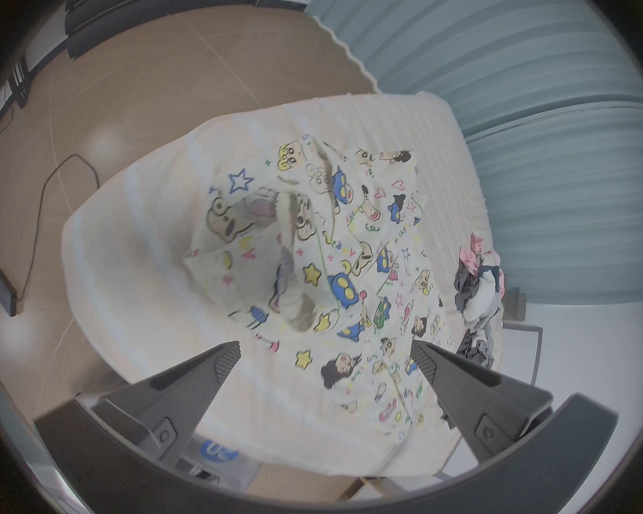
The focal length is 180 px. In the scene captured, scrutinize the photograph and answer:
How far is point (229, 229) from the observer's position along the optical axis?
0.137 metres

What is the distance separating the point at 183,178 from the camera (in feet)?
0.477

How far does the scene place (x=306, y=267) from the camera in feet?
0.602

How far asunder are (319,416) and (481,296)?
1.868 feet

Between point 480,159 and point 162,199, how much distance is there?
5.226 ft

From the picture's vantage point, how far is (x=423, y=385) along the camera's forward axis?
1.203ft

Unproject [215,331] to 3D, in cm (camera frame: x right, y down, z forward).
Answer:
(-9.9, 7.0, 14.9)

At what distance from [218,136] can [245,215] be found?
103 millimetres

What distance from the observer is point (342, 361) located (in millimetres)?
224

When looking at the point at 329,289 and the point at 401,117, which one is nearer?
the point at 329,289

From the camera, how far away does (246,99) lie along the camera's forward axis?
22.77 inches

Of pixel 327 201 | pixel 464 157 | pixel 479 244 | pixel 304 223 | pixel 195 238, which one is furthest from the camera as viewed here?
pixel 464 157

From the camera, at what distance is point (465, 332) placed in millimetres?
546

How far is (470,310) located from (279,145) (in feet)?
2.225

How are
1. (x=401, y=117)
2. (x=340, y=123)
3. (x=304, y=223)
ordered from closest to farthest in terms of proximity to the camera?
(x=304, y=223)
(x=340, y=123)
(x=401, y=117)

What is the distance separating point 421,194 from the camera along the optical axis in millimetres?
356

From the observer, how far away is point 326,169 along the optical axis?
0.232 m

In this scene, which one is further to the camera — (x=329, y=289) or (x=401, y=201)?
(x=401, y=201)

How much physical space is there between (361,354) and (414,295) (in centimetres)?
16.0

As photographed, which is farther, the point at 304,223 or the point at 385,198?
the point at 385,198

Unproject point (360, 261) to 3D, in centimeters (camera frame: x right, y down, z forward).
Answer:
(5.4, 0.6, 24.4)

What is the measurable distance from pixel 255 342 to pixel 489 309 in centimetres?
71.1

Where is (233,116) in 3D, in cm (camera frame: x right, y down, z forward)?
(-11.3, -17.9, 18.1)
